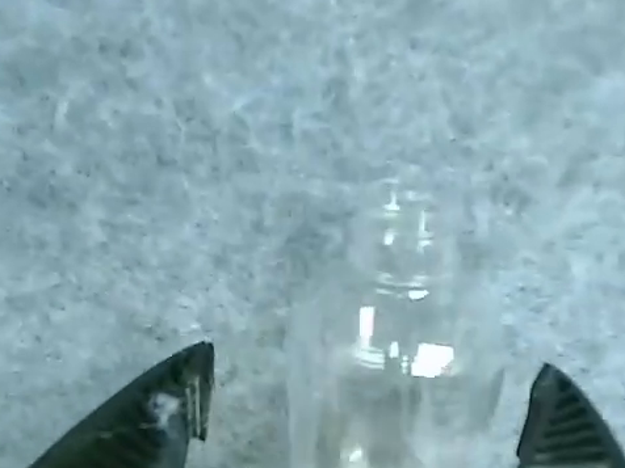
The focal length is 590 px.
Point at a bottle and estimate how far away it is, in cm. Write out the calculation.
Pixel: (391, 403)
Edges: (289, 372), (500, 372)
Span in the image = 500 - 289 = 211 px
Real span ≈ 4.9 cm
Distance from the camera = focal length · real span / span in the image = 590 · 4.9 / 211 = 13.7 cm
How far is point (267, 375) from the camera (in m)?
0.14
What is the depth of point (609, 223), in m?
0.12
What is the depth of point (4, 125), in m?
0.12
